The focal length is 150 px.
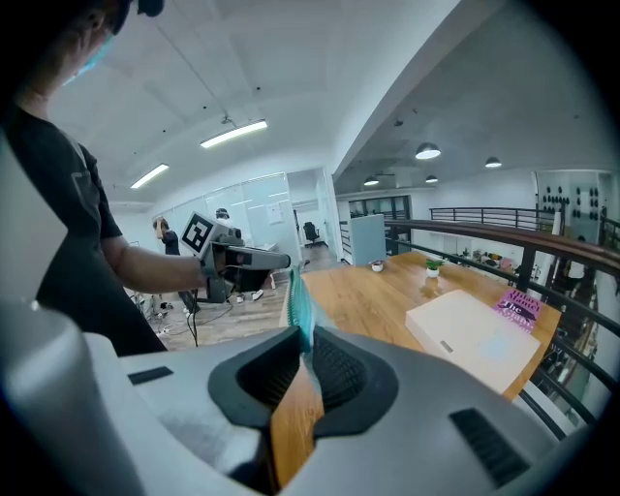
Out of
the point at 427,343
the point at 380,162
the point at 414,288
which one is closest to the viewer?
the point at 427,343

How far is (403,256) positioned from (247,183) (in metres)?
3.460

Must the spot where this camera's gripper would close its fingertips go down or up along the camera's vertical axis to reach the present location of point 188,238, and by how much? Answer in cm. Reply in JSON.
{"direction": "up", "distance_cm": 7.9}

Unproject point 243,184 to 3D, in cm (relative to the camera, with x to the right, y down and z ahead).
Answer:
(-157.4, -164.1, 308.3)

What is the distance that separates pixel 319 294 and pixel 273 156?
344.0 centimetres

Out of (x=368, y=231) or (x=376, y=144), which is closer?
(x=368, y=231)

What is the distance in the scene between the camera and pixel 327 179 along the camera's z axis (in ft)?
10.353

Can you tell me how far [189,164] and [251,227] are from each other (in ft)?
7.980

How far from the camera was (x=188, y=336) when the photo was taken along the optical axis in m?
1.530

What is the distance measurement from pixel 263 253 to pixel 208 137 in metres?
3.893

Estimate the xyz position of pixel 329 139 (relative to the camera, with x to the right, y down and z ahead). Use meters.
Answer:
(0.438, -2.584, 2.804)

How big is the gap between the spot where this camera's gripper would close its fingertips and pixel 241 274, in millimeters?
191

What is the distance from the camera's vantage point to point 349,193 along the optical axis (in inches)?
209.24

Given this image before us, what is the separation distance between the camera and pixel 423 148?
1937 mm

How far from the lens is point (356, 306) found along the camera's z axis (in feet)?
1.806

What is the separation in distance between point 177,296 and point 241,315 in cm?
235.4

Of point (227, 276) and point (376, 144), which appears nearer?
point (227, 276)

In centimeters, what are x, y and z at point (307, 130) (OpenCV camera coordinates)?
(-6.7, -288.9, 281.3)

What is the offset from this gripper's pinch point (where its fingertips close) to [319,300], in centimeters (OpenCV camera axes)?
(4.7, 16.0, 54.2)

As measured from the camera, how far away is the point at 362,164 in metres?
4.930

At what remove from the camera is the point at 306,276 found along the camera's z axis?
0.965 m

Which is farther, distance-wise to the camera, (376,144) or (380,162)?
(380,162)

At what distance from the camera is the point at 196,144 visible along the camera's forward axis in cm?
237.7

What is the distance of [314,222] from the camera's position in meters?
6.057

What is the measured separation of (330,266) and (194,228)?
130.20 inches

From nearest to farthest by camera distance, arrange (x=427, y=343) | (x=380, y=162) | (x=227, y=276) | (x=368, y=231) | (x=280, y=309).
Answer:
(x=227, y=276) < (x=427, y=343) < (x=368, y=231) < (x=280, y=309) < (x=380, y=162)

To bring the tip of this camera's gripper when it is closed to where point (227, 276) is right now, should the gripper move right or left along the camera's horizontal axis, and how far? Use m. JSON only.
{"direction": "left", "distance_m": 0.142}
